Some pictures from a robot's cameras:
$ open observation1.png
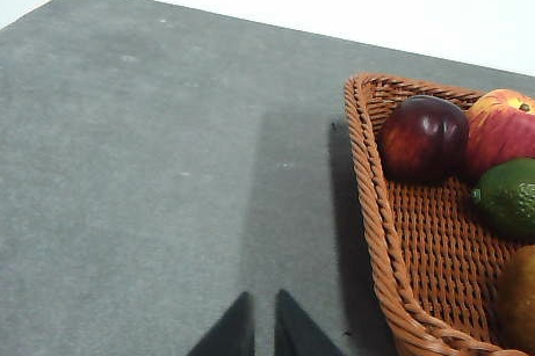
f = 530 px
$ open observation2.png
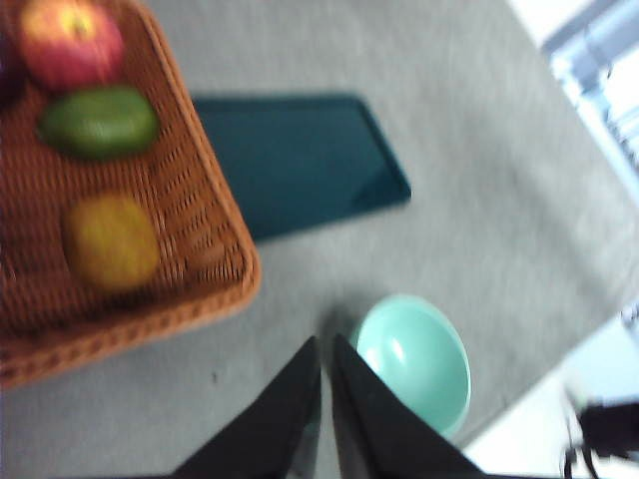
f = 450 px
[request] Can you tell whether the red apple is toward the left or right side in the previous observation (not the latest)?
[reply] right
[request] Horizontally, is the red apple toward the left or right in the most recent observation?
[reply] left
